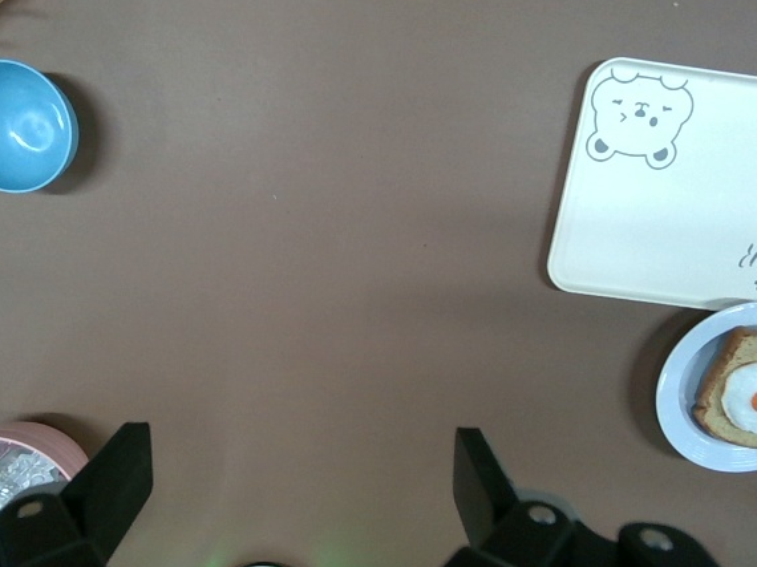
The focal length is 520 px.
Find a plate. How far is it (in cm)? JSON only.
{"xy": [655, 221], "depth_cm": 59.7}
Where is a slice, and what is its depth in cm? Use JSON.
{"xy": [725, 385], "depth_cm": 58.6}
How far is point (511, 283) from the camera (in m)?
0.62
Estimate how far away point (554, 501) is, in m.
0.68
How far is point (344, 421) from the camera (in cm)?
65.4
